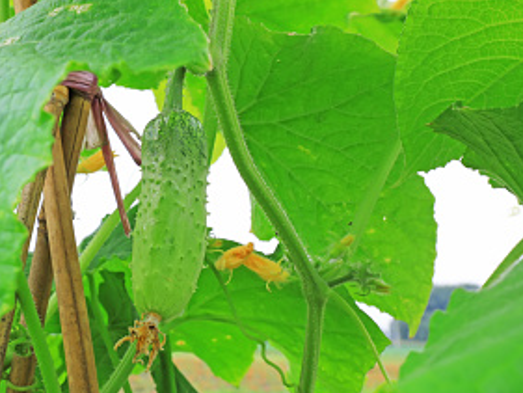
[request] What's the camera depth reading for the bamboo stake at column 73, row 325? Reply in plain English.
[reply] Somewhere near 53.6 centimetres.
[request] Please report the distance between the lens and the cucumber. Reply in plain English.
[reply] I'd say 52.0 centimetres.
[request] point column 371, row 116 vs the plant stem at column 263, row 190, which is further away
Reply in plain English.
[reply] It's point column 371, row 116.
